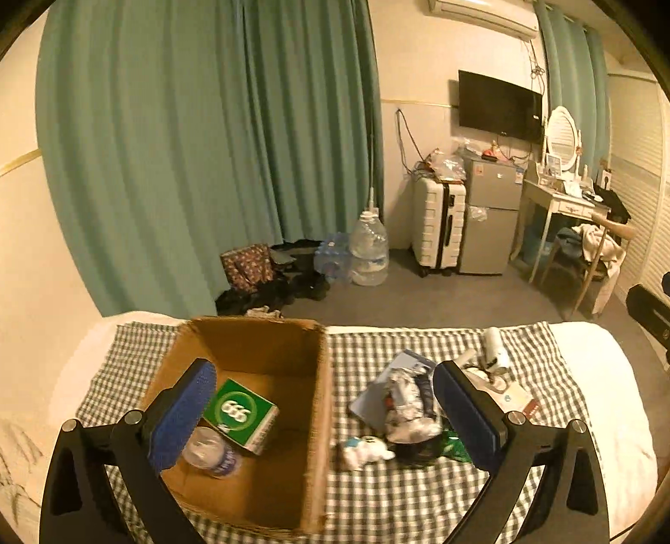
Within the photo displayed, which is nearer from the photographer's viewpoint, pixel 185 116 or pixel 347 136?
pixel 185 116

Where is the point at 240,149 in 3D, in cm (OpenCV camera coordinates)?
(-60.8, -81.2, 151.7)

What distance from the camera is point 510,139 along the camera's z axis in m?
1.420

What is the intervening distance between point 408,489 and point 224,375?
34.9 cm

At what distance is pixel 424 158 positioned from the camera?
5.407 feet

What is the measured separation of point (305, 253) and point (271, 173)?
667 mm

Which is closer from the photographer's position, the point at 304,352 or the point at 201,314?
the point at 304,352

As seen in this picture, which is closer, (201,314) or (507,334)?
(507,334)

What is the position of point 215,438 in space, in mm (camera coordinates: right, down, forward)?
(-148, 206, 256)

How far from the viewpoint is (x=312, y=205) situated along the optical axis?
197.2 centimetres

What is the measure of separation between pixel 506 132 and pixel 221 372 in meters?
2.059

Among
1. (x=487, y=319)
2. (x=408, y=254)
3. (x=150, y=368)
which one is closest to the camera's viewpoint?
(x=150, y=368)

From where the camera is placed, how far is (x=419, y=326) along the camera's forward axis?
1.314 m

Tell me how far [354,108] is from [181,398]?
190.9cm

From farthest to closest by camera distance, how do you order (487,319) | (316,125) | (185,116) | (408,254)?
(408,254)
(316,125)
(487,319)
(185,116)

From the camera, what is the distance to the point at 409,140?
1.600 m

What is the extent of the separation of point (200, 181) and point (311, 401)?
1218 millimetres

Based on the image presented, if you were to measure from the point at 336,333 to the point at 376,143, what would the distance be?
1562 mm

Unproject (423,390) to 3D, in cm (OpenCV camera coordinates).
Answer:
(12.9, 16.9, 33.9)

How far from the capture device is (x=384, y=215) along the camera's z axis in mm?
1919

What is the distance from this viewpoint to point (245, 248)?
164.5 cm

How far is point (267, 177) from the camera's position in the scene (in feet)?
5.974

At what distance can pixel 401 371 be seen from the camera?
0.363 m
